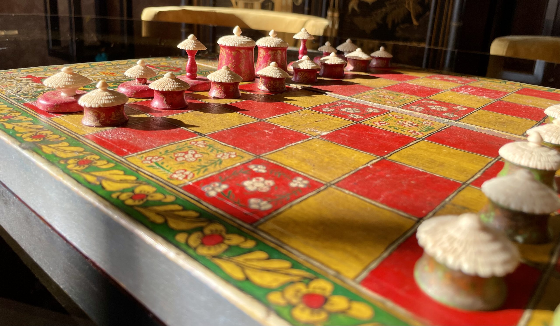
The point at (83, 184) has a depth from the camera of 0.228m.
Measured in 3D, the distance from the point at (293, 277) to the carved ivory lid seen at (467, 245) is 0.055m.
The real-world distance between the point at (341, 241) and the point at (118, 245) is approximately 0.084m.
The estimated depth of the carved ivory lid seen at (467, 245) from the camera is 0.168m.
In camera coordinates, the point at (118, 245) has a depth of 0.212m.
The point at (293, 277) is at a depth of 0.180m.
